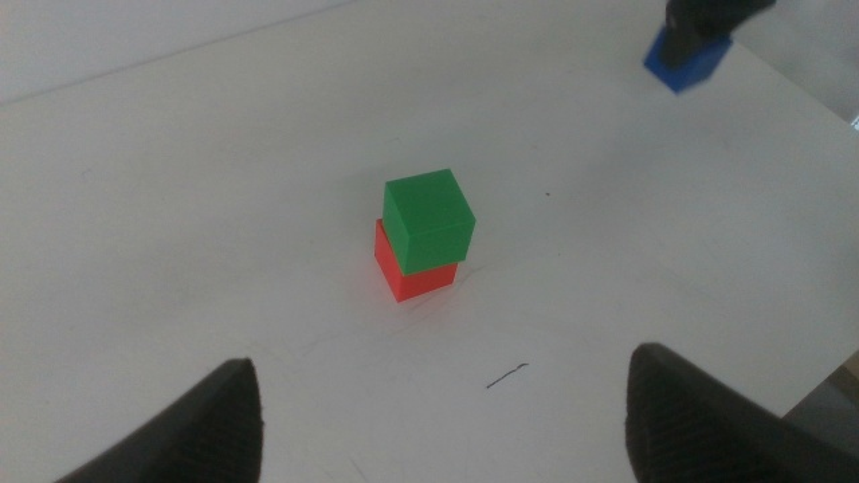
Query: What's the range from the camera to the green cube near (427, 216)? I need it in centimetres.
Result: 42.2
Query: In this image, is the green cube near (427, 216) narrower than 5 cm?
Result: nope
